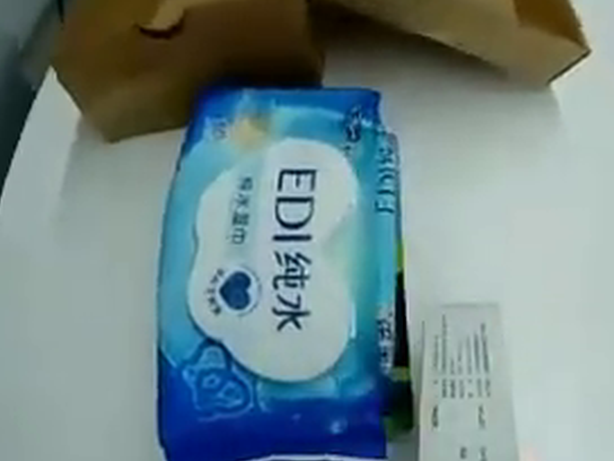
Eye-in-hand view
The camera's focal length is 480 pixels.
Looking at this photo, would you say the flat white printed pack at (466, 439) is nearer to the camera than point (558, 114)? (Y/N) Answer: Y.
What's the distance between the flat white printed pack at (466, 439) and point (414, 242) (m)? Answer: 0.139 meters.
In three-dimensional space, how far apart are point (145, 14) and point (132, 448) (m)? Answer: 0.308 meters.
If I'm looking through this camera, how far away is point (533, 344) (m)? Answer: 0.202 meters.
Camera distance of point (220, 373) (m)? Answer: 0.196 meters.
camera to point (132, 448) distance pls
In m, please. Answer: 0.221 meters.
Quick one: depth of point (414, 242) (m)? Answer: 0.236 meters.
